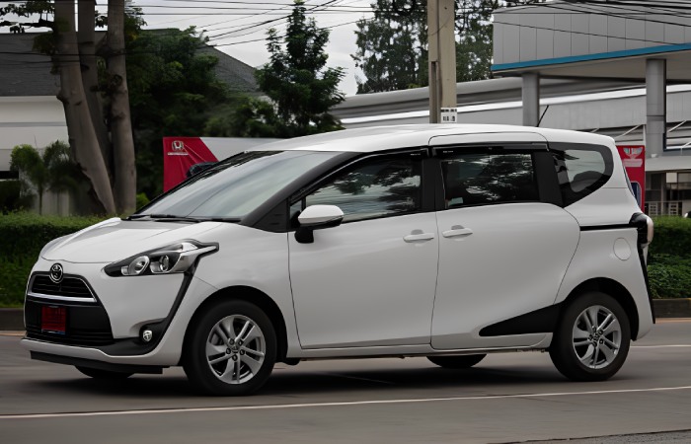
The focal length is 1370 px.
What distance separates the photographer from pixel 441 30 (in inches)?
842

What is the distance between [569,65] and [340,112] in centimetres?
2496

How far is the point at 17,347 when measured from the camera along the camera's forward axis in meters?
13.8

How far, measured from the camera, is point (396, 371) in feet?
39.1

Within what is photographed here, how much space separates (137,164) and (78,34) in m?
14.9

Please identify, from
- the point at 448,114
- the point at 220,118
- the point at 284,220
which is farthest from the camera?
the point at 220,118

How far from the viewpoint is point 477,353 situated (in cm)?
1057

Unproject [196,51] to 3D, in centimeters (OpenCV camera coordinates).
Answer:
(-494, -566, 4569)

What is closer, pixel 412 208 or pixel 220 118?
pixel 412 208

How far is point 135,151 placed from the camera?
42656 mm

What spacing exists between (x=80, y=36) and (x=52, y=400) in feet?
65.0

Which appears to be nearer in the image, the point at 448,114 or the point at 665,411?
the point at 665,411

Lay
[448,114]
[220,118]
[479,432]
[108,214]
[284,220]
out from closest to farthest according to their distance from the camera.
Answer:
[479,432], [284,220], [448,114], [108,214], [220,118]

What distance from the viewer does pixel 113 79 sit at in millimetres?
28344

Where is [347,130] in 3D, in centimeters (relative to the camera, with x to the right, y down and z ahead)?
(2, -74, 1120)

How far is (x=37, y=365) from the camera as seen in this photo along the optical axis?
38.8 ft

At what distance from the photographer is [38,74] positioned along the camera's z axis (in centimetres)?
5297

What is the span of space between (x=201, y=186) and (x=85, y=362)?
1810 millimetres

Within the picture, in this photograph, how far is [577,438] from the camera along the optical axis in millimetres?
8039

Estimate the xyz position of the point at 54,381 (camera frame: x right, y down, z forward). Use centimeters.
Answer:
(-219, 120, 1035)

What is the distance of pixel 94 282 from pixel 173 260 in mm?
543

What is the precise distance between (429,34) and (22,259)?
743 centimetres

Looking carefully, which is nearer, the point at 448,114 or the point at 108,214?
the point at 448,114
